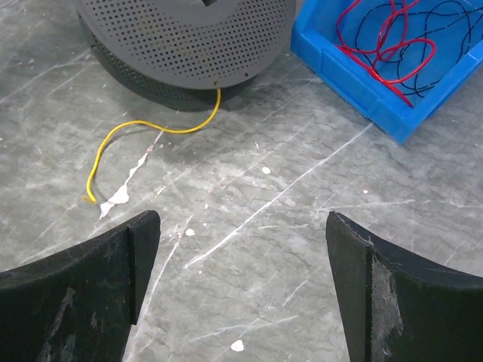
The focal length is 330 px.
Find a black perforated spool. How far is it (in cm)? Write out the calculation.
Position in the image: (194, 45)
Edges: (100, 44), (286, 44)
Apparent size = 286 - 100 = 186 px
True size ≈ 16.1 cm
Depth = focal length × true size / apparent size = 330 × 16.1 / 186 = 28.6 cm
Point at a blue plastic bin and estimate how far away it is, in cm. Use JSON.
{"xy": [349, 81], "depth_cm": 30.4}
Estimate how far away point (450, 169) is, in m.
0.32
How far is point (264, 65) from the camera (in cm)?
30.3
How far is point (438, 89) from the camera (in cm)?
25.8
